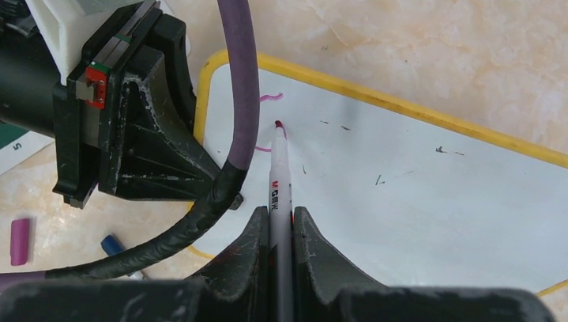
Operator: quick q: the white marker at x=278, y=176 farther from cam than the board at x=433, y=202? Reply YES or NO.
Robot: NO
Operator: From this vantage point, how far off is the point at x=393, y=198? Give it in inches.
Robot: ~8.6 inches
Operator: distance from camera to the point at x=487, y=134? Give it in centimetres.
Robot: ~17.3 centimetres
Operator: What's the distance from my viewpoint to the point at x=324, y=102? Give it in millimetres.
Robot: ~175 millimetres
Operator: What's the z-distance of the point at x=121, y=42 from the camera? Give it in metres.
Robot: ~0.150 metres
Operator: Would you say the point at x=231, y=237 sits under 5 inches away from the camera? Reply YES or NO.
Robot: NO
